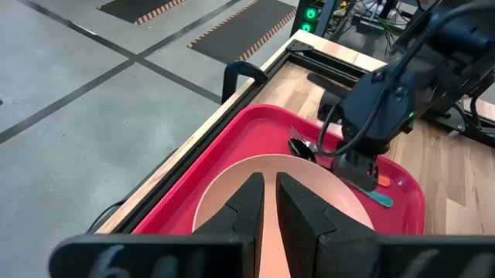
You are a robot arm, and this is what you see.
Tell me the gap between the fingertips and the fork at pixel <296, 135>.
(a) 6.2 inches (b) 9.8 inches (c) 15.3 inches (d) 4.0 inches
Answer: (c) 15.3 inches
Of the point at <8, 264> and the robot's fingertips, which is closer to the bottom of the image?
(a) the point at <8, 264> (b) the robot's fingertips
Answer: (a) the point at <8, 264>
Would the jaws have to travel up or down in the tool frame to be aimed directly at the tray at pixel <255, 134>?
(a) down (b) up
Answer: (a) down
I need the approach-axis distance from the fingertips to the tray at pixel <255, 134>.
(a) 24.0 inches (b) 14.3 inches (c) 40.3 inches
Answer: (b) 14.3 inches
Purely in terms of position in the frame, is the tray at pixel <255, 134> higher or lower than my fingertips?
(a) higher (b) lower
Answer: (a) higher
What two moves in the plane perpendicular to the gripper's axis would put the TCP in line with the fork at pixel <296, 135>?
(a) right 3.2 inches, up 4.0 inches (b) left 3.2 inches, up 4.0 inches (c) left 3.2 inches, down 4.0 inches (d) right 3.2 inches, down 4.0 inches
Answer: (d) right 3.2 inches, down 4.0 inches
